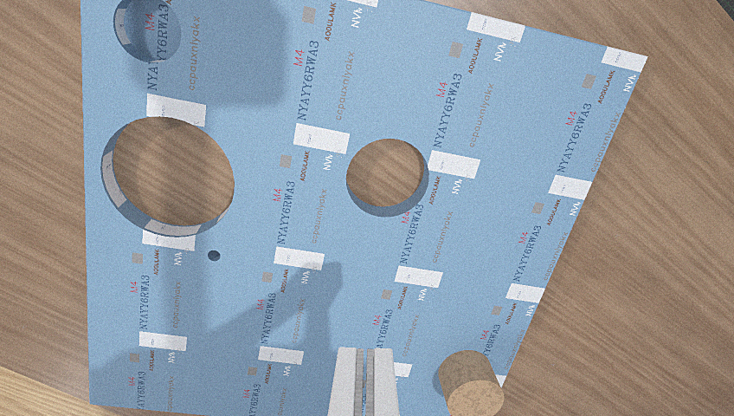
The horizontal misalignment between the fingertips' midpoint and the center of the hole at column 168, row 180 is 76 mm.
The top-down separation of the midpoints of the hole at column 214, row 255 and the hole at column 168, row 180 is 35 mm.
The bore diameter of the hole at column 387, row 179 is 33 mm.
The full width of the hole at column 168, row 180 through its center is 48 mm.
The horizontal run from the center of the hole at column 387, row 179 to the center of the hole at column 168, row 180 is 83 mm.
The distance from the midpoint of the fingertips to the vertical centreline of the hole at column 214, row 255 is 57 mm.
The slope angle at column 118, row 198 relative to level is 90°.
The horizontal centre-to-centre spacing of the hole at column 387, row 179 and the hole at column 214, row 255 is 77 mm.
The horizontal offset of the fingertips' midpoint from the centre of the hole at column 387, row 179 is 32 mm.
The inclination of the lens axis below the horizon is 66°.
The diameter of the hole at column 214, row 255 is 5 mm.
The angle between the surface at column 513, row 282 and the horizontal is 0°.
